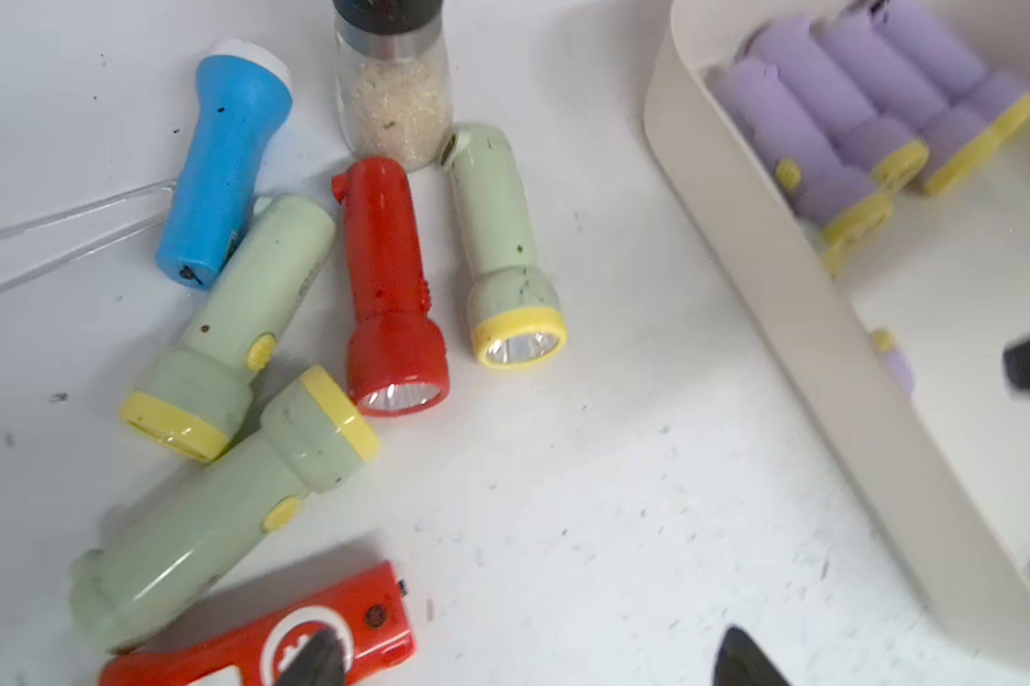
Setting something down next to the red flashlight at <397, 364> but not between the lilac flashlight at <831, 192> and the red flashlight at <397, 364>, which side of the red flashlight at <397, 364> should it go, left or right? Answer: Left
With col = 1 - int(2 * x / width), which index would the green torch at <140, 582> get, column 1 or column 0? Answer: Column 1
Counting sideways only, which of the green torch or the pale green flashlight at <513, 314> sits farther from the left side of the frame? Answer: The pale green flashlight
Say someone nudges the lilac flashlight at <831, 192> straight toward the middle of the picture. Would it slide left or right? Answer: Left
